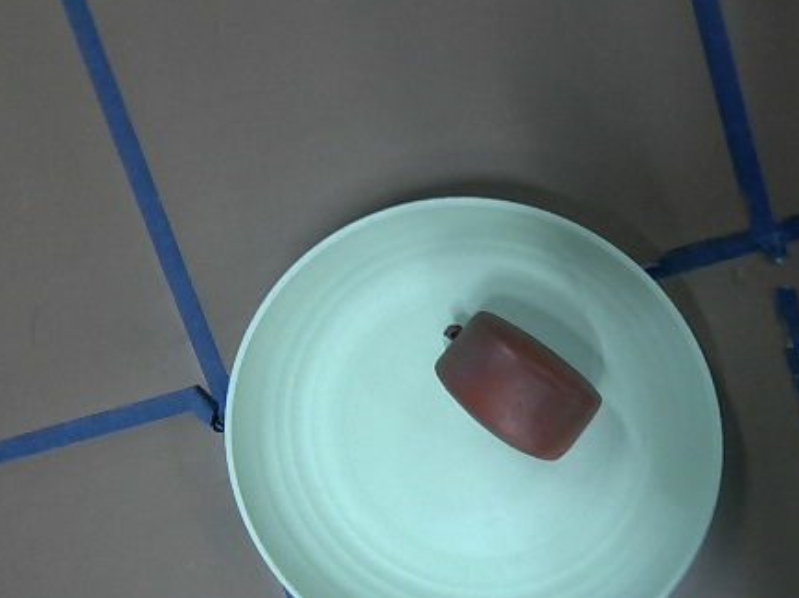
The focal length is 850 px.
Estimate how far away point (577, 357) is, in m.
0.355
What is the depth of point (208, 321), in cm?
36.7
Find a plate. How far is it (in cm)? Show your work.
Location: (453, 552)
Endpoints: (249, 326), (697, 550)
Span in pixels = sqrt((697 - 249)^2 + (550 - 326)^2) = 501 px
Actual span ≈ 20.0 cm
Depth = focal length * actual span / span in pixels = 850 * 20.0 / 501 = 33.9 cm
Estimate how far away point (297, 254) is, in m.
0.359
